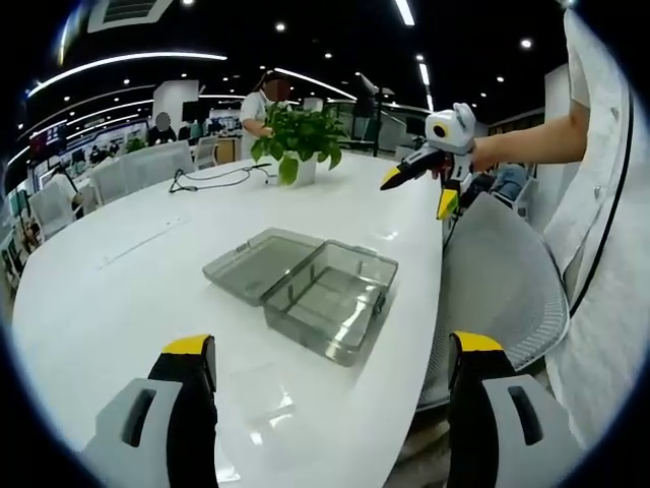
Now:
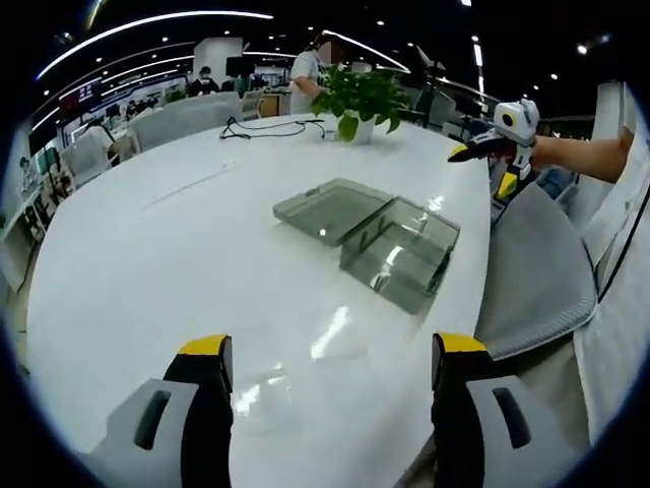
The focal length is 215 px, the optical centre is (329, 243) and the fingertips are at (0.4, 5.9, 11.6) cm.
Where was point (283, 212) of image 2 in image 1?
[212, 274]
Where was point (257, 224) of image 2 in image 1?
[192, 285]
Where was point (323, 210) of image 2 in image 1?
[252, 266]
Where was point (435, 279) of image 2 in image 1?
[370, 324]
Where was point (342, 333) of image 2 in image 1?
[271, 392]
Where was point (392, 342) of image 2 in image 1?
[326, 398]
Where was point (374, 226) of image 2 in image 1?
[303, 276]
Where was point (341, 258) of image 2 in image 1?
[267, 317]
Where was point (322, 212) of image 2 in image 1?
[251, 269]
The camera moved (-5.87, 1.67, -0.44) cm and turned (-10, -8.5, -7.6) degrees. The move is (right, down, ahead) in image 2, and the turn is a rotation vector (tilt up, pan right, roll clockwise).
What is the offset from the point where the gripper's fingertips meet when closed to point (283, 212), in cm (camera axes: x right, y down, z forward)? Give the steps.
Match in image 1: (212, 274)
Lens distortion: too large to triangulate
Depth ≈ 29.2 cm
Right of the camera ≈ -6.4 cm
Down from the camera ≈ -4.3 cm
From the fingertips = (right, down, depth) − fingertips = (-6.4, -4.3, 29.2) − (0.4, 5.9, 11.6) = (-6.8, -10.2, 17.6) cm
Between the fingers? no
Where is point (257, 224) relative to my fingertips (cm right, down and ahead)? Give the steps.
Match in image 1: (192, 285)
Lens distortion: too large to triangulate
Depth ≈ 31.3 cm
Right of the camera ≈ -11.0 cm
Down from the camera ≈ -3.0 cm
From the fingertips = (right, down, depth) − fingertips = (-11.0, -3.0, 31.3) − (0.4, 5.9, 11.6) = (-11.4, -8.9, 19.7) cm
Between the fingers? no
